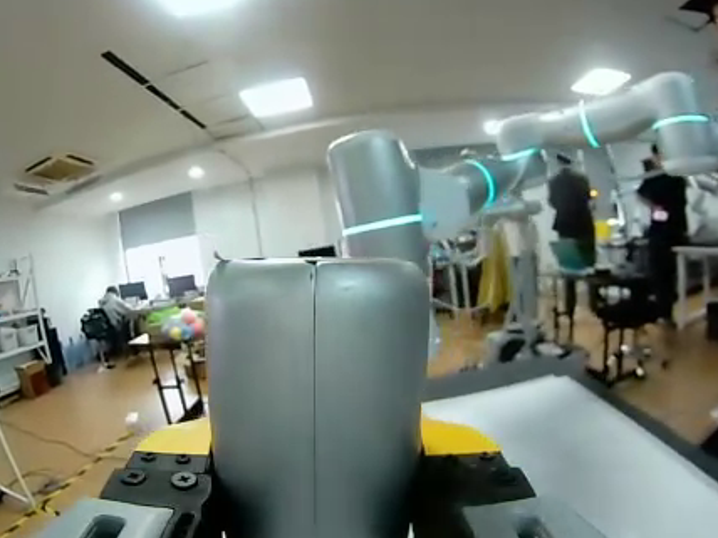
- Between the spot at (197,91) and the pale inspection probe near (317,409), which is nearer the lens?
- The pale inspection probe near (317,409).
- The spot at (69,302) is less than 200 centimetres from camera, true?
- Nope.
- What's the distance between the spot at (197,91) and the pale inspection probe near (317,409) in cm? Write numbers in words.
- Three hundred sixteen centimetres.
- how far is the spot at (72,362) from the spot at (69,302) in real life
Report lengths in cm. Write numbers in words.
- Eighty-nine centimetres.
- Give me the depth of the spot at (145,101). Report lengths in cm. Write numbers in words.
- Two hundred thirty-four centimetres.
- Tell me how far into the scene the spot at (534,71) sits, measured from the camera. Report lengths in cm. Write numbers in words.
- Two hundred ninety-seven centimetres.
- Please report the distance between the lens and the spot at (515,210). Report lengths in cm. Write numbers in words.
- One hundred eighty-six centimetres.
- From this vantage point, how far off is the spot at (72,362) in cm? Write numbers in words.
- Three hundred seventy-two centimetres.
